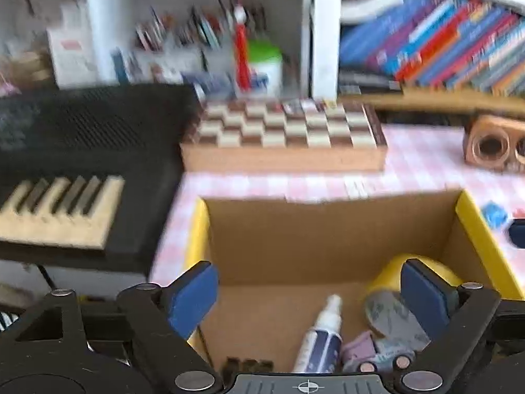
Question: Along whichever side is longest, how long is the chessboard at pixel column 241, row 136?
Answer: ~11.3 inches

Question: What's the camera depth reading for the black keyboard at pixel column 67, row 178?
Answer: ~19.2 inches

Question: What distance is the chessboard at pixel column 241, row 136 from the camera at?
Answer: ~21.3 inches

